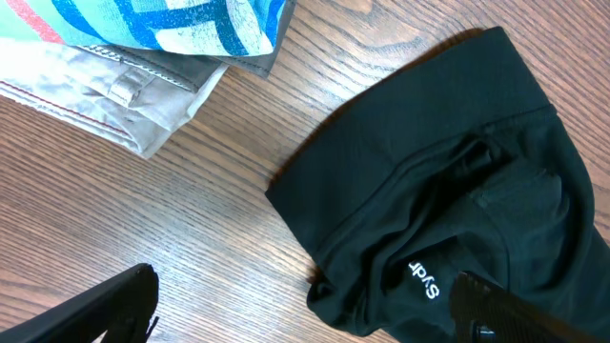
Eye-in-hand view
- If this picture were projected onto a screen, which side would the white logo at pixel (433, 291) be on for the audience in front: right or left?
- right
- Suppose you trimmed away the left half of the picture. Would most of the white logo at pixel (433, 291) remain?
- yes
